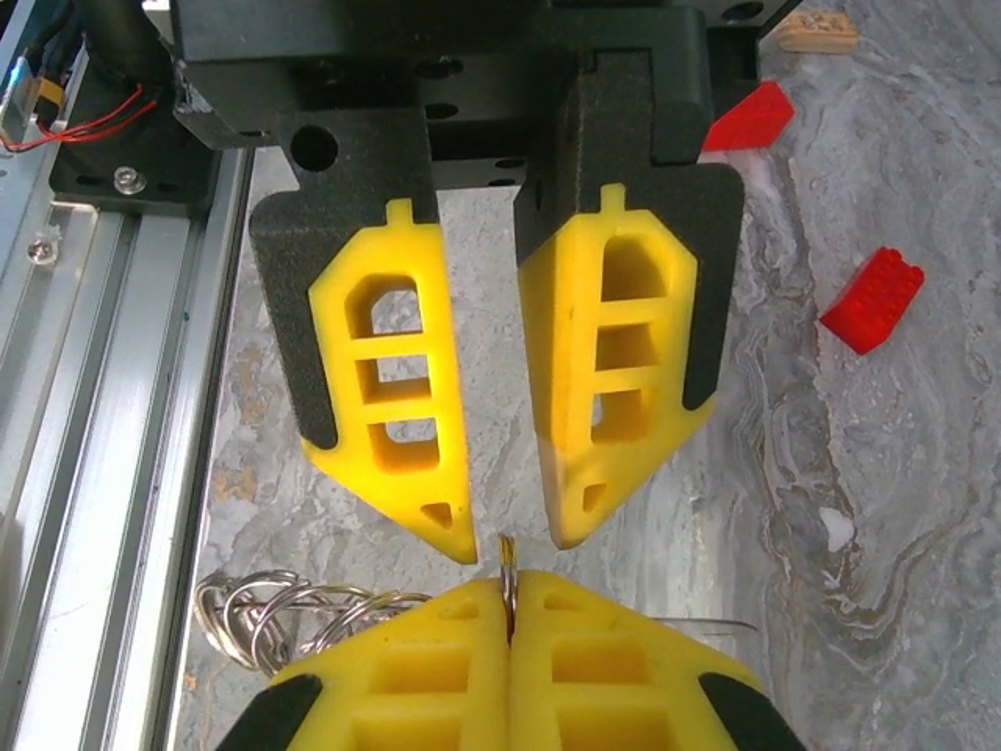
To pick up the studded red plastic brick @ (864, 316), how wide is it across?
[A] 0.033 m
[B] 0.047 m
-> A
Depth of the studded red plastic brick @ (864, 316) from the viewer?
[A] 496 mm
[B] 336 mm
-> B
